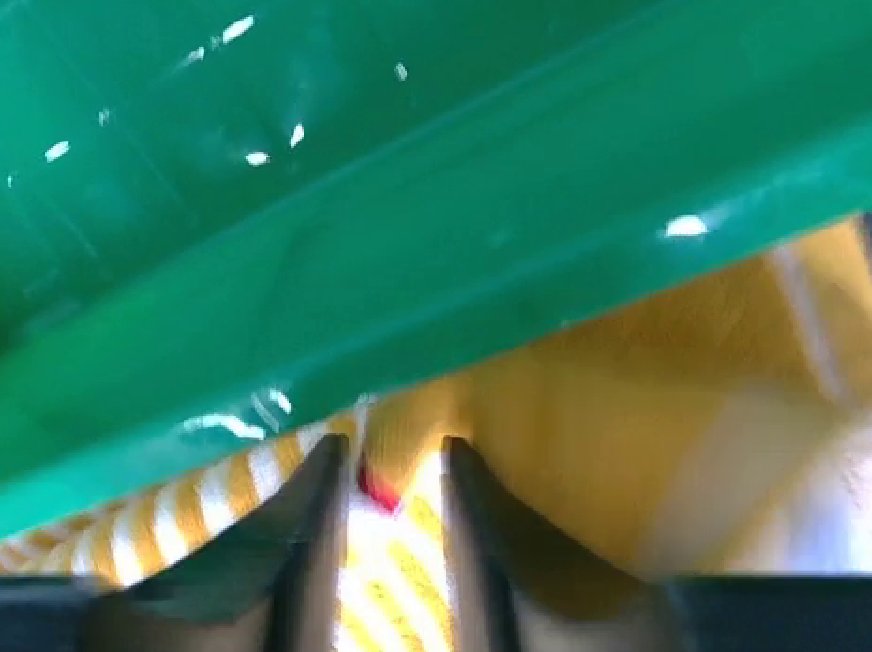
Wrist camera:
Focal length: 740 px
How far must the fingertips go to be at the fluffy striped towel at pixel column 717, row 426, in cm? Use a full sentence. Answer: The distance separating the fluffy striped towel from the fingertips is 6.2 cm.
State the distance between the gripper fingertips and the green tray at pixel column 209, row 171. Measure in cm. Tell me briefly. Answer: Distance from the fingertips to the green tray: 6.9 cm.
